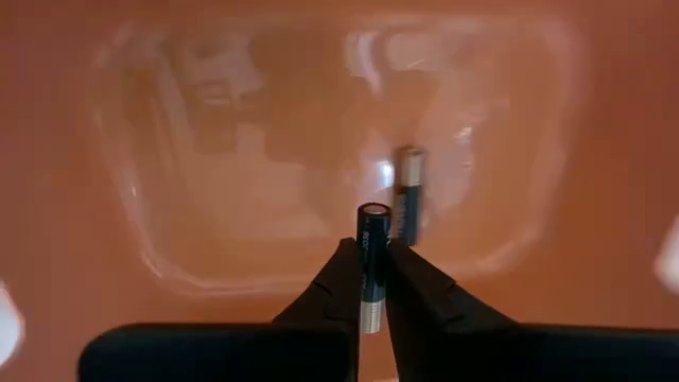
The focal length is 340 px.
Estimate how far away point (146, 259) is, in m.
0.145
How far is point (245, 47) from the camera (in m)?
0.116
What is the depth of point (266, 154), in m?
0.133
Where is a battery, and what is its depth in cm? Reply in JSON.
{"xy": [411, 154], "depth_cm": 13.9}
